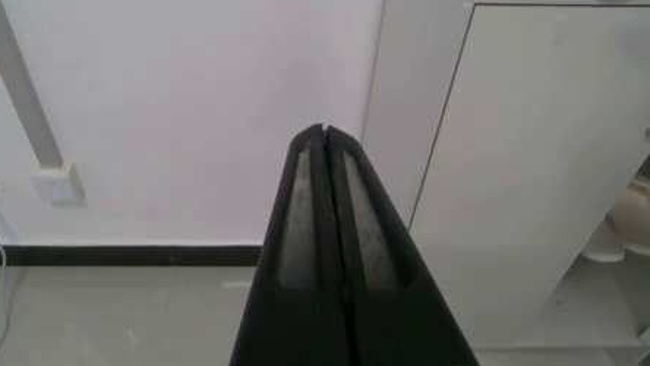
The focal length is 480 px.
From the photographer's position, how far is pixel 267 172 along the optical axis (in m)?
1.03

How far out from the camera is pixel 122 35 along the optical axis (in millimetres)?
782

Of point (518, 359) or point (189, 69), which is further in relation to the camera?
point (518, 359)

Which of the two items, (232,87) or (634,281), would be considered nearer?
(232,87)

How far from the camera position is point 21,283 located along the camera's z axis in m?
1.15

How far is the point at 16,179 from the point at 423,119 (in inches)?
34.69

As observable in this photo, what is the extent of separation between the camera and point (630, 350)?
3.561ft

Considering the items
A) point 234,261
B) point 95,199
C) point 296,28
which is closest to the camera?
point 296,28

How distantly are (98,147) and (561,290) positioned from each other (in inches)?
40.53

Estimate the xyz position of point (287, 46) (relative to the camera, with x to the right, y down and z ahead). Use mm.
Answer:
(-66, -239, 825)

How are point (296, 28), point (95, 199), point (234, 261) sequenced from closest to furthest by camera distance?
point (296, 28) < point (95, 199) < point (234, 261)

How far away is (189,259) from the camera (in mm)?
1208

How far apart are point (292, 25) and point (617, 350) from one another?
1.00 metres

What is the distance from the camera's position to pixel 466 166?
613mm

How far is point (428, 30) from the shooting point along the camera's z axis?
1.892 ft

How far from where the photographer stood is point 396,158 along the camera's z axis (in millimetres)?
740

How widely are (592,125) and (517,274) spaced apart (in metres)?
0.32

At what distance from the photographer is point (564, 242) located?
2.495 ft

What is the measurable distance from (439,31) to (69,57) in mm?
634

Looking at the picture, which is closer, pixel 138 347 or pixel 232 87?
pixel 232 87

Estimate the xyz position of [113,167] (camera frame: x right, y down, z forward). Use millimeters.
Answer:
(-451, -33, 986)

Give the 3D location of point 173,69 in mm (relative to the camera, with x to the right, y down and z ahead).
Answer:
(-274, -204, 837)

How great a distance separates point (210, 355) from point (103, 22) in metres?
0.75
